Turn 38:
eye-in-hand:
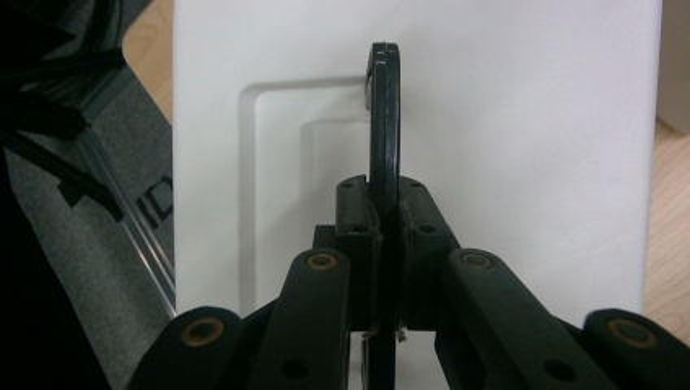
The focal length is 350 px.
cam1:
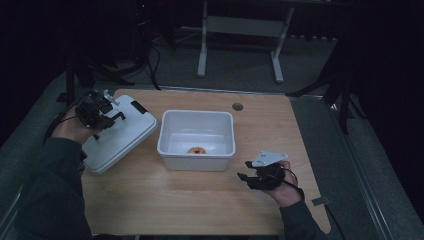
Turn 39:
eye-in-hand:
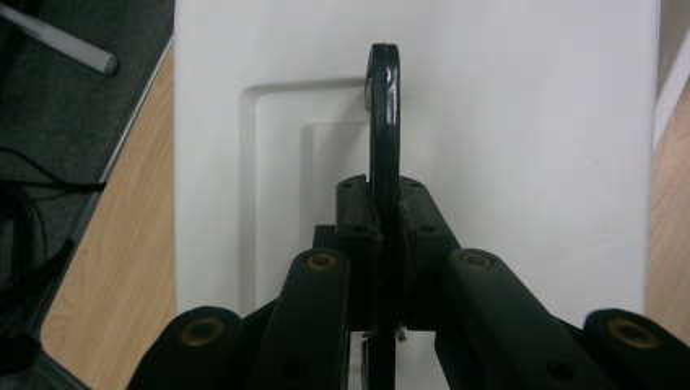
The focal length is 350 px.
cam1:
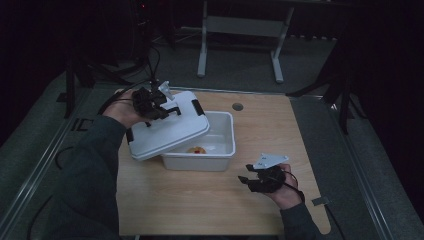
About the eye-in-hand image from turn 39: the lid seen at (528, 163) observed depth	15.0 cm
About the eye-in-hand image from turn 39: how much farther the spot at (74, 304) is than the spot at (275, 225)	19.1 cm
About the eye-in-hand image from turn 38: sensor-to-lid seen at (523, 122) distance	14.8 cm
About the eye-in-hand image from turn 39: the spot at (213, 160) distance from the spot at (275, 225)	4.7 cm
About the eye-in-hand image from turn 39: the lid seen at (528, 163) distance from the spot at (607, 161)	2.9 cm
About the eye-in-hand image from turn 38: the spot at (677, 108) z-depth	20.0 cm
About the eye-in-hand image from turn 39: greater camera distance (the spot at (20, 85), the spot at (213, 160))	the spot at (20, 85)
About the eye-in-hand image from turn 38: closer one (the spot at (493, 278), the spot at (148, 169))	the spot at (493, 278)
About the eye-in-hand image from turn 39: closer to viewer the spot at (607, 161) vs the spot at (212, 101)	the spot at (607, 161)
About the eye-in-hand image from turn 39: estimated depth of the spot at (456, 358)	6.7 cm
